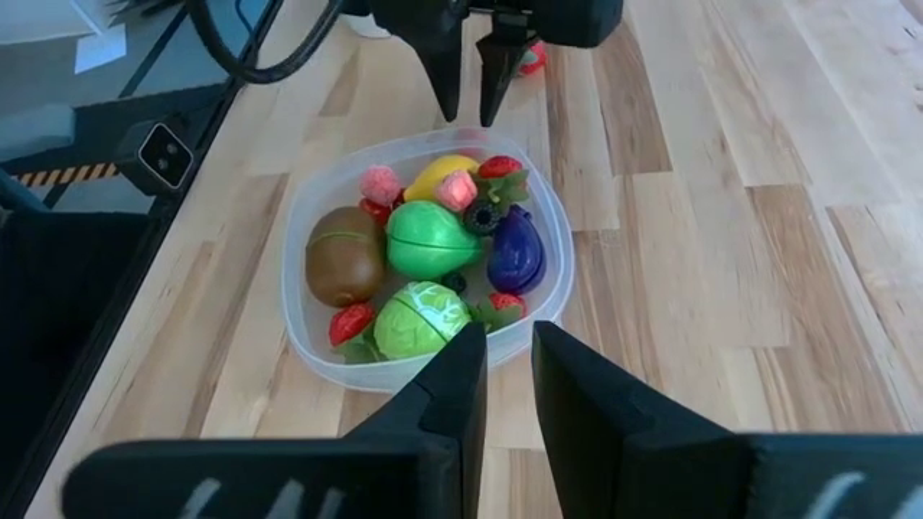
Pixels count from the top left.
Width across the brown kiwi seen at (343, 254), please. Answer in a sentence.

The estimated width of the brown kiwi seen at (343, 254) is 4.8cm.

